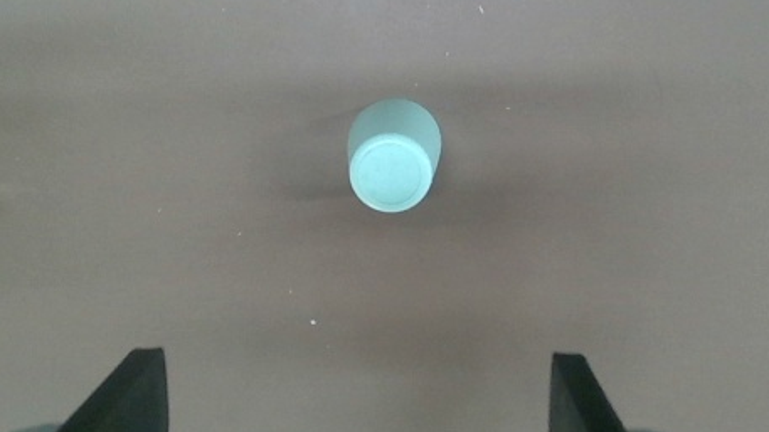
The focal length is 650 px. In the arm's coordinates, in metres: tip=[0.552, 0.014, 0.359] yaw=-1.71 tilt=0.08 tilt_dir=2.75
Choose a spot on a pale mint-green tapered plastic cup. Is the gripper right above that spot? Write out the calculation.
Pale mint-green tapered plastic cup: at (394, 138)
Spot straight below the gripper: (396, 140)
Offset right in the image: about -0.001 m
Offset up in the image: about 0.001 m
Image right, in the arm's axes = (cos(yaw), sin(yaw)) = (cos(-1.71), sin(-1.71)) = (-0.139, -0.990)
Image up, in the arm's axes = (-sin(yaw), cos(yaw)) = (0.990, -0.139)
Move = offset right * image right + offset up * image up = -0.001 * (-0.139, -0.990) + 0.001 * (0.990, -0.139) = (0.001, 0.001) m
Goal = tip + move = (0.552, 0.014) + (0.001, 0.001) = (0.553, 0.015) m
Distance to move = sqrt(0.001^2 + 0.001^2) = 0.001 m
Lined up (within 0.02 m)? 0.001 < 0.02, so yes
